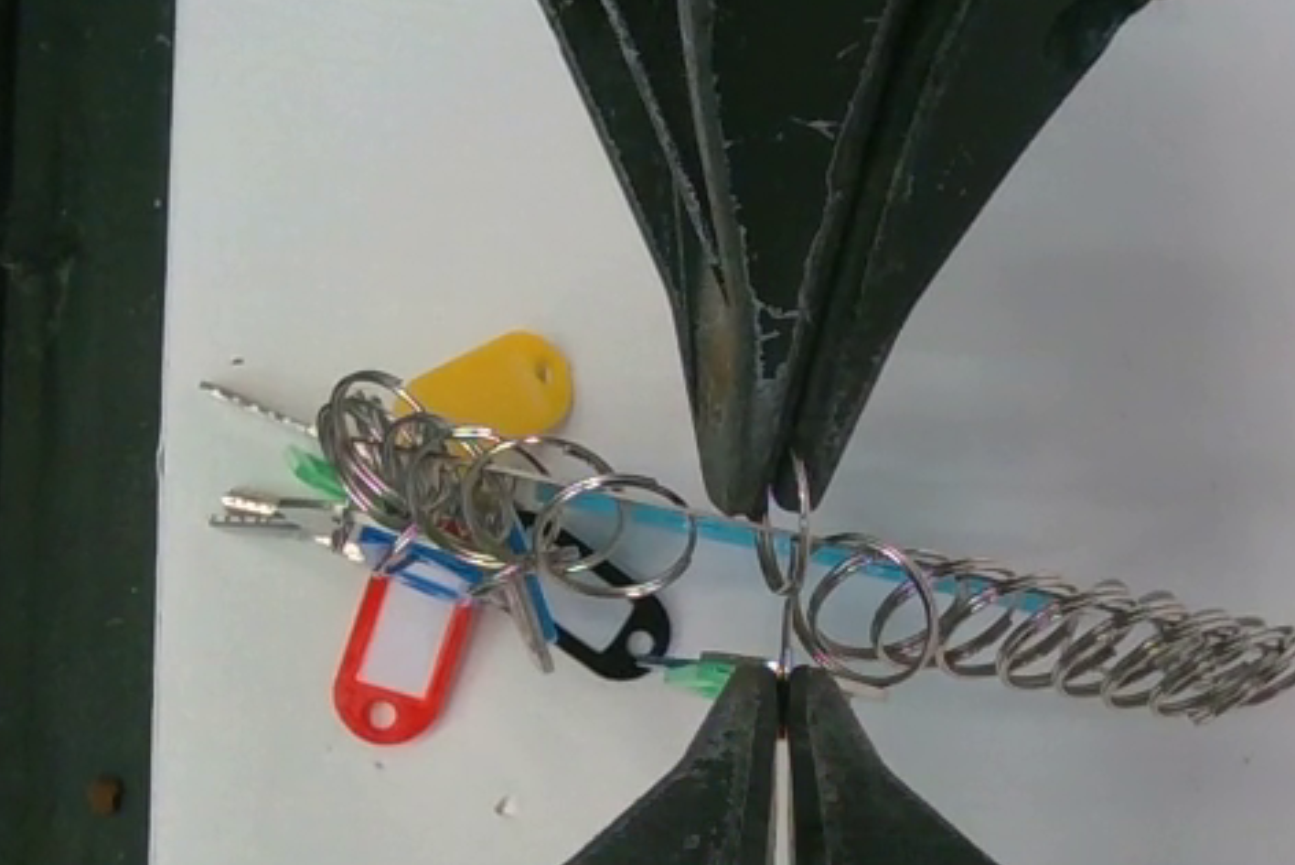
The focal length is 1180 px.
Input: After mirroring the image left-to-right, which would appear higher, the yellowish-tagged key located at 506,388 or the red tag located at 393,707?
Output: the yellowish-tagged key
Input: Reading the photo row by row from the bottom, which of the red tag located at 393,707 or the yellowish-tagged key located at 506,388 would you reach first?
Output: the red tag
